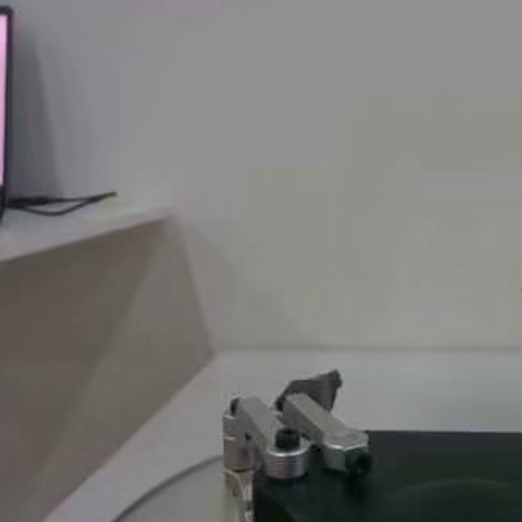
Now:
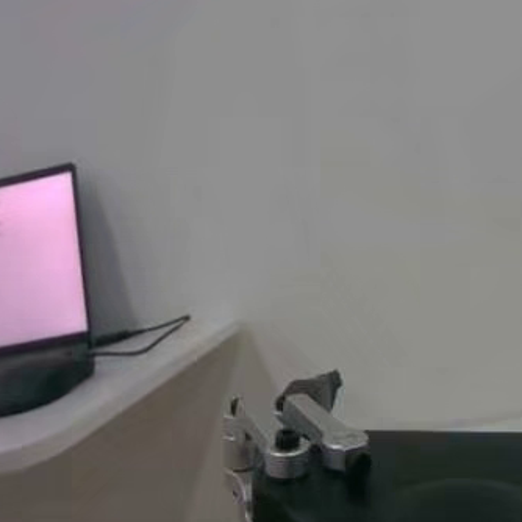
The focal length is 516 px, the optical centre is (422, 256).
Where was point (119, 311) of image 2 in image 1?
[41, 177]
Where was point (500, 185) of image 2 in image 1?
[446, 123]
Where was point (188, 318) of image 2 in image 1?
[114, 194]
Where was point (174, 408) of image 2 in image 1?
[85, 284]
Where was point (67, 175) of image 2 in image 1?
[2, 19]
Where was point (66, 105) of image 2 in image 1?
out of view
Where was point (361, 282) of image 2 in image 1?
[295, 191]
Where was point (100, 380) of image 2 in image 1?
[5, 227]
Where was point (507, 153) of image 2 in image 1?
[458, 93]
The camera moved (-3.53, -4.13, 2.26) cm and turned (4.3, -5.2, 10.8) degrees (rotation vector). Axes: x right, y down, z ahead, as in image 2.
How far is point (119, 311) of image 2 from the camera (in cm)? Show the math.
Match in image 1: (41, 177)
Lens distortion: too large to triangulate
Depth by eye ≈ 73.4 cm
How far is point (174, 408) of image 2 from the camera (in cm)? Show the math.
Match in image 1: (85, 284)
Lens distortion: small
Corrected for the turn = (85, 284) rotated by (-4.3, 5.2, -10.8) degrees = (159, 376)
Disparity in y = 376 − 408 = -32 px
Pixels from centre = 376 − 256 = 120 px
Depth = (focal length × move down − pixels from centre × move ahead) ÷ disparity = (516 × (-4.13) − 120 × 2.26) ÷ (-32) = (-2131.08 − 271.2) ÷ (-32) = -2402.28 ÷ (-32) = 75.1 cm
